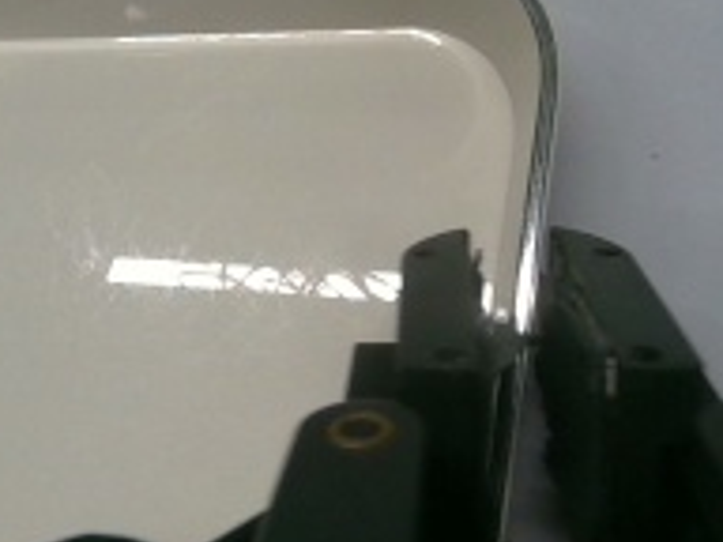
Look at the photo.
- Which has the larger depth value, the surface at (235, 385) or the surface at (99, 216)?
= surface at (99, 216)
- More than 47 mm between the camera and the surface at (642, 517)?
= yes
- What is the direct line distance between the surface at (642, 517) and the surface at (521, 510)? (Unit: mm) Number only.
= 27
